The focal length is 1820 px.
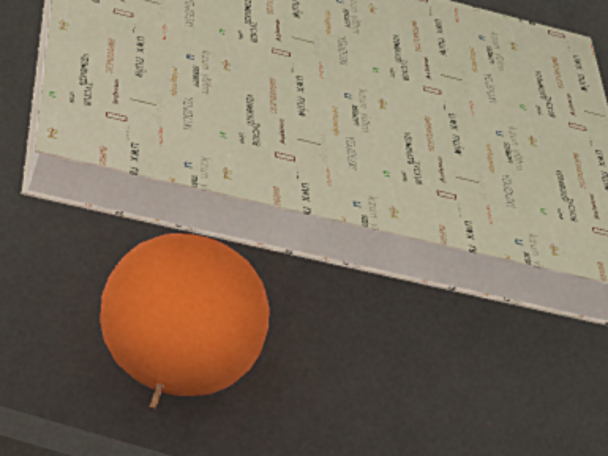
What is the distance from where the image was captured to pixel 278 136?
675 millimetres

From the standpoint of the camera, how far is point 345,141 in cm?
68.6

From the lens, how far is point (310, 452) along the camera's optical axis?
2.408 feet

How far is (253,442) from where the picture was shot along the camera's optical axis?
735 mm

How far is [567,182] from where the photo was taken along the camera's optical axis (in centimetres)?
71.4

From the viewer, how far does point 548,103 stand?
751mm

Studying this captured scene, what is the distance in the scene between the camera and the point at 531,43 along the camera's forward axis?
78.0 cm

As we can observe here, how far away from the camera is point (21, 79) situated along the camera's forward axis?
805 mm

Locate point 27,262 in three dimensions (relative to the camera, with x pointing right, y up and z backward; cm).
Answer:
(-11.7, -1.5, -76.7)

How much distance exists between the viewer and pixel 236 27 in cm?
71.7
